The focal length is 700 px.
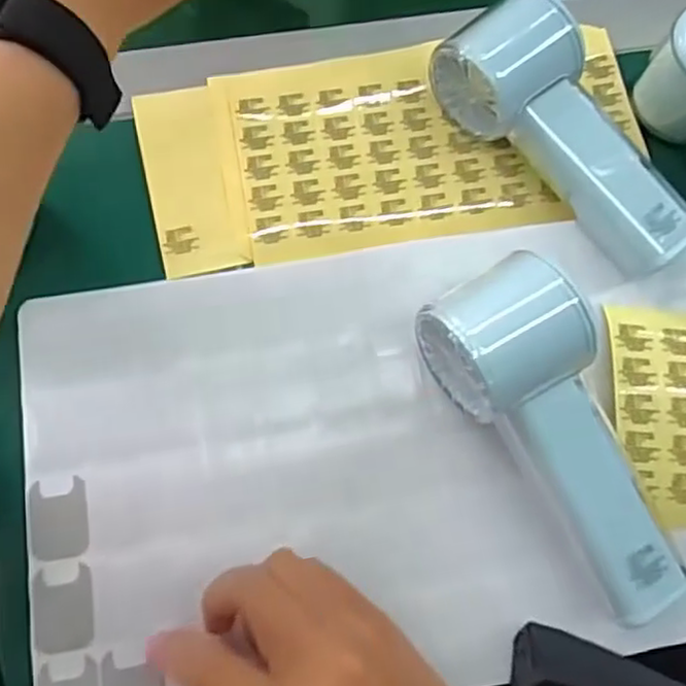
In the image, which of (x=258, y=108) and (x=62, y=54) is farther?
(x=258, y=108)

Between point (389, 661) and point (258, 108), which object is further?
point (258, 108)

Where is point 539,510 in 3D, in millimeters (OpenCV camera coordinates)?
(86, 72, 326)

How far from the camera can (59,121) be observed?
0.250 m

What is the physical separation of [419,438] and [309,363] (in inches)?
2.44

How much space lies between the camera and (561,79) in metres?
0.339

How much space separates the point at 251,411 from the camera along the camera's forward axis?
34.1 cm

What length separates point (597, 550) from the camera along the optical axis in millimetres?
307

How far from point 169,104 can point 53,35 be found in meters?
0.113

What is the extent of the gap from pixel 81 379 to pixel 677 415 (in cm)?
28.1

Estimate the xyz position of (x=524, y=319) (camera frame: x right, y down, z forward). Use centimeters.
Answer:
(7.4, -1.0, 29.0)

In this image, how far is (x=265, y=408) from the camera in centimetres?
34.1

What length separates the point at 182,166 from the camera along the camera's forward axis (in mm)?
358

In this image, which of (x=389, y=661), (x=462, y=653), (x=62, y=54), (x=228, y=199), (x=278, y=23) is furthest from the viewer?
(x=278, y=23)

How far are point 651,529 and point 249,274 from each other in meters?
0.210

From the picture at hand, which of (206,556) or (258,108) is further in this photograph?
(258,108)

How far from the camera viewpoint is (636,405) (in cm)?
34.1

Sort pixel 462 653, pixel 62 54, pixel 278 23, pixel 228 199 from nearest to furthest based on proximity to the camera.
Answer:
1. pixel 62 54
2. pixel 462 653
3. pixel 228 199
4. pixel 278 23

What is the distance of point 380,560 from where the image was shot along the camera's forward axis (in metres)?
0.332

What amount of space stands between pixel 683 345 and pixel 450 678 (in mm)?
186

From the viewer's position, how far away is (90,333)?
1.107 ft

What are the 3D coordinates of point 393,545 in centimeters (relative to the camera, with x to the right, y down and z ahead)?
(2.2, 9.0, 33.3)
